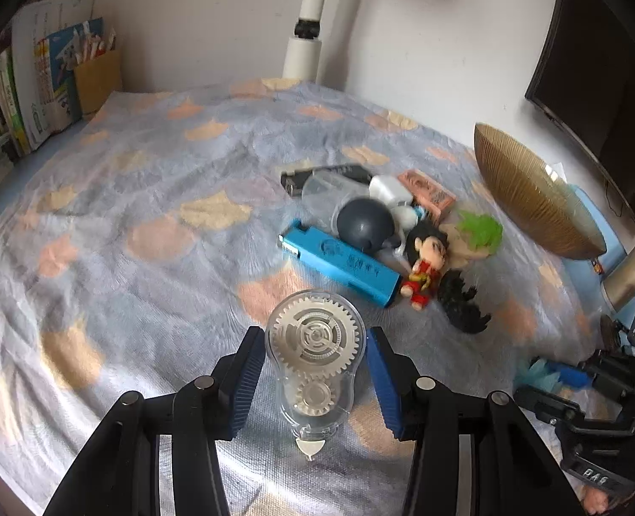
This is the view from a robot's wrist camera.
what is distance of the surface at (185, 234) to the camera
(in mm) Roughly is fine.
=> around 162 mm
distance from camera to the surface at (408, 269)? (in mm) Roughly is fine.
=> around 179 mm
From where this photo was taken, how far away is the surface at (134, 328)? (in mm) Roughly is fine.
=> around 114 mm
